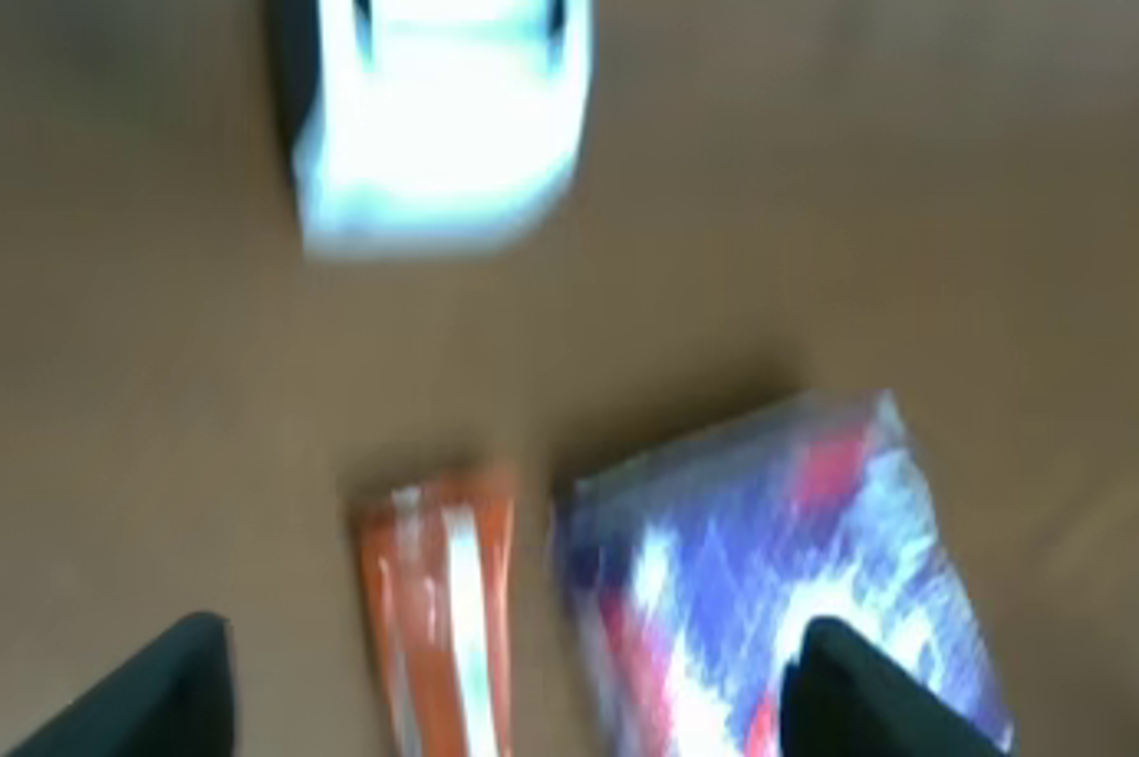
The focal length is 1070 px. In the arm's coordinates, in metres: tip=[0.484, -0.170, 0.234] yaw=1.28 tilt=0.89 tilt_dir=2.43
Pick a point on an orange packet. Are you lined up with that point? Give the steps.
Orange packet: pixel (432, 531)
Going straight down, the gripper lands at: (95, 661)
Error right in the image ≈ 0.096 m
Error up in the image ≈ 0.042 m
Image right, in the arm's axes = (cos(yaw), sin(yaw)) = (cos(1.28), sin(1.28)) = (0.287, 0.958)
Image up, in the arm's axes = (-sin(yaw), cos(yaw)) = (-0.958, 0.287)
Move = error right × image right + error up × image up = 0.096 × (0.287, 0.958) + 0.042 × (-0.958, 0.287) = (-0.013, 0.104) m
Goal = tip + move = (0.484, -0.170) + (-0.013, 0.104) = (0.471, -0.066) m
Length of the move = √((-0.013)² + 0.104²) = 0.105 m
Lined up (within 0.02 m)? 0.105 ≥ 0.02, so no
